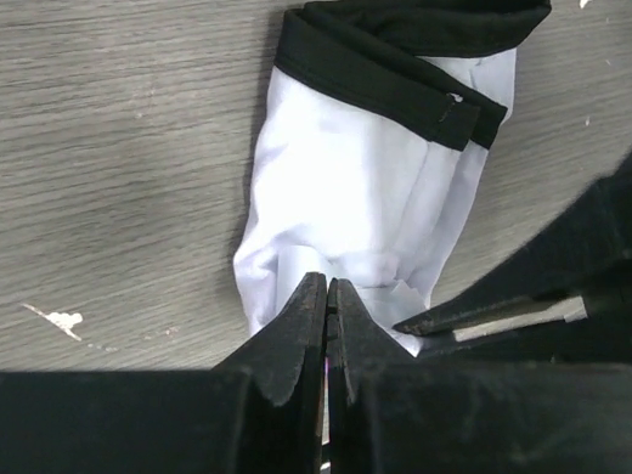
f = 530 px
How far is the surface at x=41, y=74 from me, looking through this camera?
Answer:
Depth: 16.9 centimetres.
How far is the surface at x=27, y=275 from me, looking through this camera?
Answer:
Depth: 18.4 centimetres.
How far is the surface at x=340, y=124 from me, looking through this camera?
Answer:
Depth: 20.7 centimetres.
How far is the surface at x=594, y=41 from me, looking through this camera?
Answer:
Depth: 26.5 centimetres.
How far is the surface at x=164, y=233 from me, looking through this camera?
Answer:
Depth: 19.9 centimetres.
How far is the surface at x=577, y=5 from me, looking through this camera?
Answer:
Depth: 25.4 centimetres.
